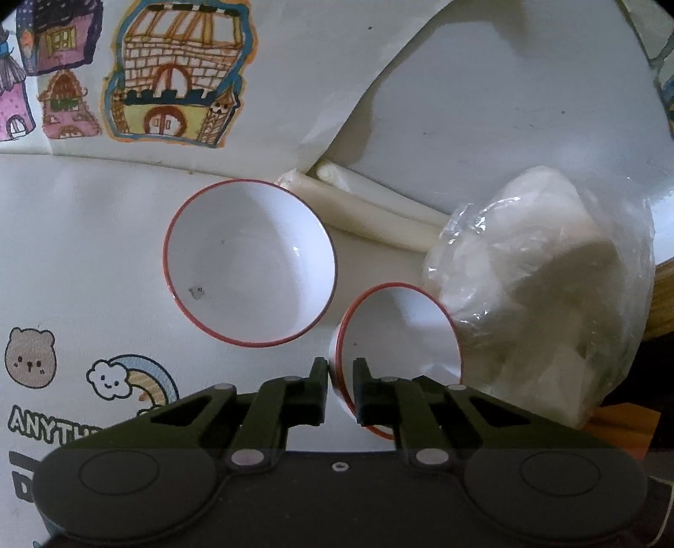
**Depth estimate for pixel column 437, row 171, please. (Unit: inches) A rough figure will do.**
Around 8 in.

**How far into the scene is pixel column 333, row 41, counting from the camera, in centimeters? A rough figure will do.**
Around 12 cm.

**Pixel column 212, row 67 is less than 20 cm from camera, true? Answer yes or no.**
Yes.

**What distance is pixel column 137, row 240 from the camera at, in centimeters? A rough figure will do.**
Around 16 cm.

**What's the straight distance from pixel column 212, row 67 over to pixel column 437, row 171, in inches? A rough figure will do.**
Around 6 in.

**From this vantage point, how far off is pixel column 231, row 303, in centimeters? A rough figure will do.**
Around 17 cm.

